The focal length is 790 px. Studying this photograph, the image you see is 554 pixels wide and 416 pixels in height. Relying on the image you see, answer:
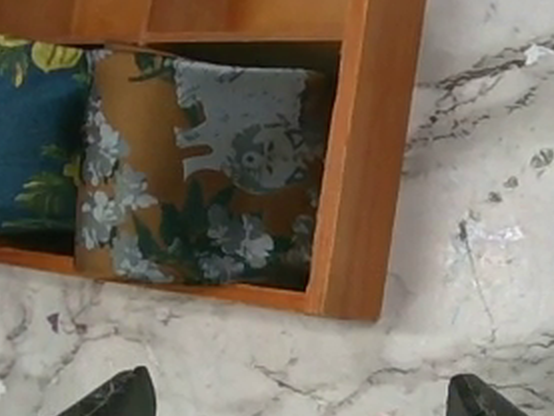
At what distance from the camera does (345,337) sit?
0.948 ft

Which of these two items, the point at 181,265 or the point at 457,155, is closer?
the point at 181,265

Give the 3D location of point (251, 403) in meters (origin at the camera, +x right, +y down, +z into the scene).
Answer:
(-0.010, 0.077, 0.304)

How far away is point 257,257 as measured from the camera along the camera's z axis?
257 millimetres

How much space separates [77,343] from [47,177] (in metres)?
0.104

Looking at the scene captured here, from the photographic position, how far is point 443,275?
0.274m

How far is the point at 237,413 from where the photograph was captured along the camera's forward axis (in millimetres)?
307

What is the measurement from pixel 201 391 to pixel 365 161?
4.82 inches

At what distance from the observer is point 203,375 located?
31.7 cm

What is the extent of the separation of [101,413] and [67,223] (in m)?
0.173

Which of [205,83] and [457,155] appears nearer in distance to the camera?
[205,83]

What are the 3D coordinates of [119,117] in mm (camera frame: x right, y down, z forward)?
(-47, -27, 241)

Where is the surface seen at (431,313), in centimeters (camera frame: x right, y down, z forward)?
(5.5, 3.7, 27.4)

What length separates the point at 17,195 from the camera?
0.276 m

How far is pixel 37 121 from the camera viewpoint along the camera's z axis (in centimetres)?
27.6

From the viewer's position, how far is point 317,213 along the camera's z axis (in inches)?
10.36

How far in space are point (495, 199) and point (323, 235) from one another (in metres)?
0.067

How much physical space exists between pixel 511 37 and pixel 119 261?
154mm

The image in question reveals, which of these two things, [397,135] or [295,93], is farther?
[397,135]

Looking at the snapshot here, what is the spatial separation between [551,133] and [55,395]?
241 millimetres

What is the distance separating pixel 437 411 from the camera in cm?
26.6
